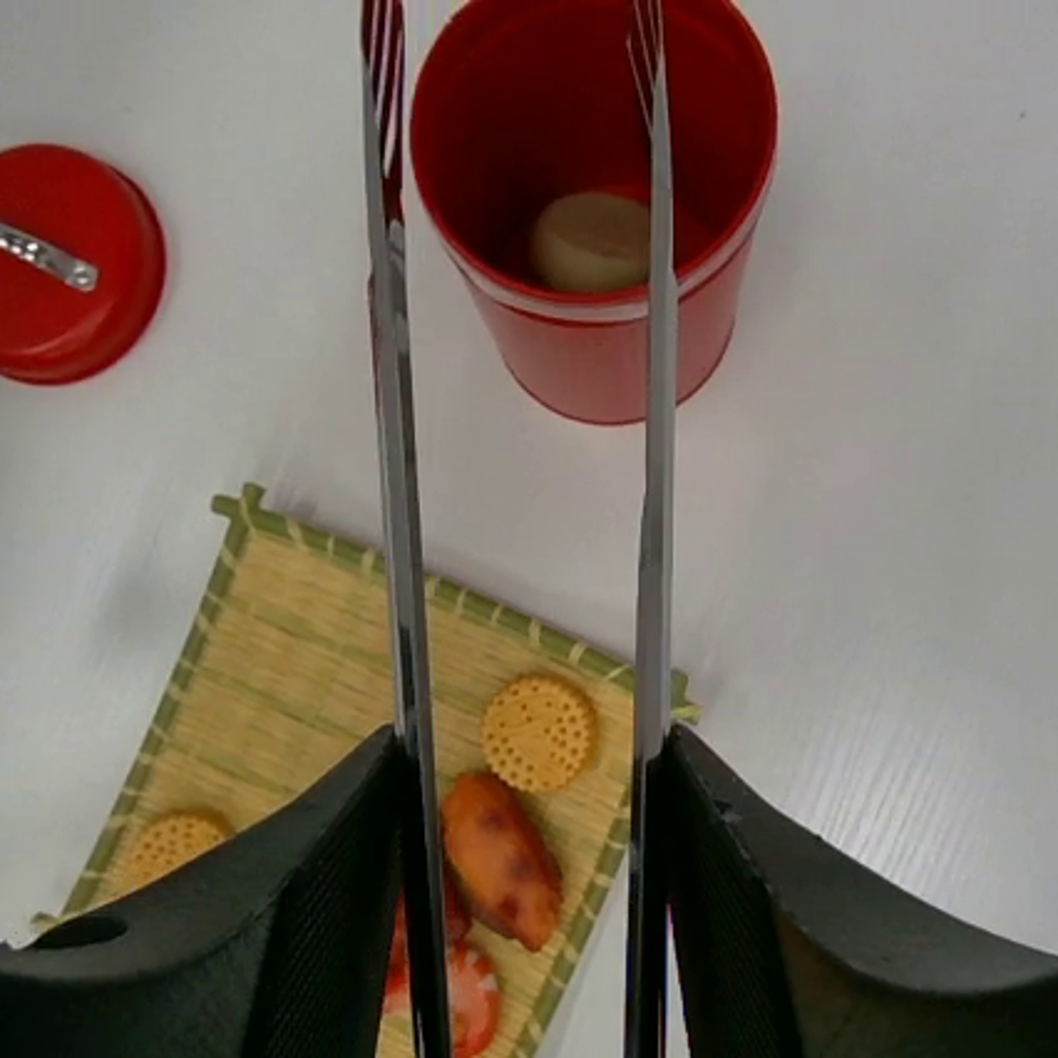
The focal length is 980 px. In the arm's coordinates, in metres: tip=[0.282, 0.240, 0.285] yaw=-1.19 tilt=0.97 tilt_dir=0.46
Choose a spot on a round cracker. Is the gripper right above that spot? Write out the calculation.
Round cracker: pixel (540, 721)
Spot straight below the gripper: (602, 711)
Gap right in the picture: about -0.026 m
Gap up in the picture: about -0.005 m
Picture right, in the arm's axes = (cos(yaw), sin(yaw)) = (cos(-1.19), sin(-1.19)) = (0.372, -0.928)
Picture up, in the arm's axes = (-sin(yaw), cos(yaw)) = (0.928, 0.372)
Move = gap right * picture right + gap up * picture up = -0.026 * (0.372, -0.928) + (-0.005) * (0.928, 0.372) = (-0.014, 0.022) m
New position = tip + move = (0.282, 0.240) + (-0.014, 0.022) = (0.268, 0.262) m
Length of the move = sqrt((-0.014)^2 + 0.022^2) = 0.026 m
Lined up (within 0.02 m)? 0.026 >= 0.02, so no
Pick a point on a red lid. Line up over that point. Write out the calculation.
Red lid: pixel (43, 254)
Spot straight below the gripper: (602, 711)
Gap right in the picture: about -0.241 m
Gap up in the picture: about 0.194 m
Picture right, in the arm's axes = (cos(yaw), sin(yaw)) = (cos(-1.19), sin(-1.19)) = (0.372, -0.928)
Picture up, in the arm's axes = (-sin(yaw), cos(yaw)) = (0.928, 0.372)
Move = gap right * picture right + gap up * picture up = -0.241 * (0.372, -0.928) + 0.194 * (0.928, 0.372) = (0.090, 0.296) m
New position = tip + move = (0.282, 0.240) + (0.090, 0.296) = (0.372, 0.536) m
Length of the move = sqrt(0.090^2 + 0.296^2) = 0.309 m
Already lined up (within 0.02 m)? 0.309 >= 0.02, so no
